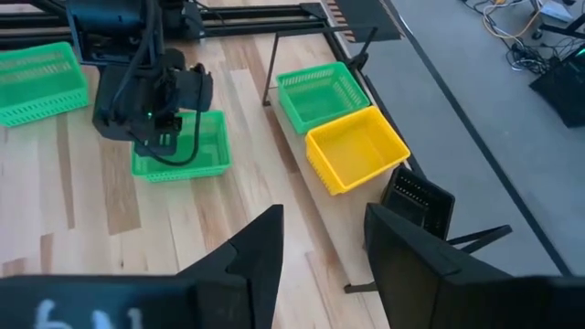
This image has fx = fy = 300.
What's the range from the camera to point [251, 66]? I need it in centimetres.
approximately 67.2 centimetres
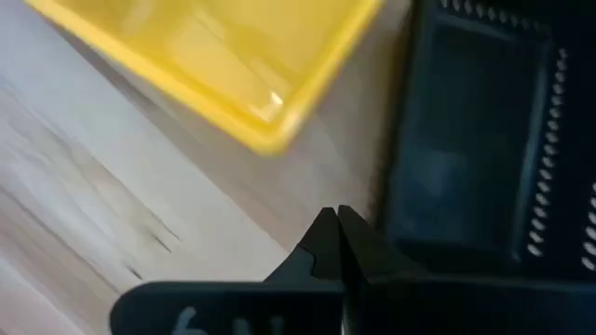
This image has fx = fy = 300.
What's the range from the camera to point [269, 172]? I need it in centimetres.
approximately 21.4 centimetres
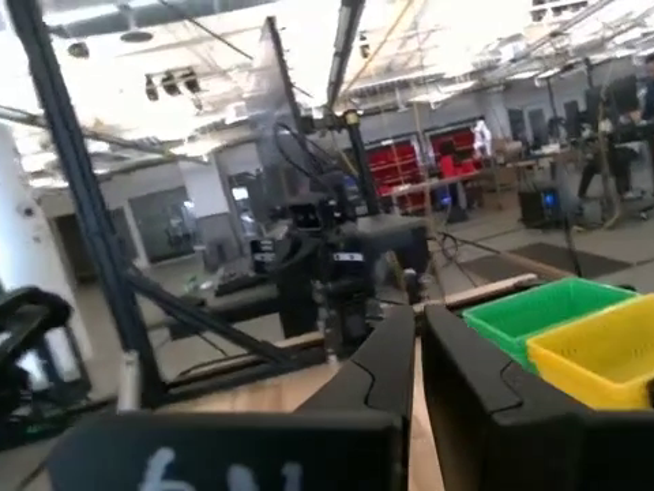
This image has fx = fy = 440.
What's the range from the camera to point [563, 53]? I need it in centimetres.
approximately 436.9 centimetres
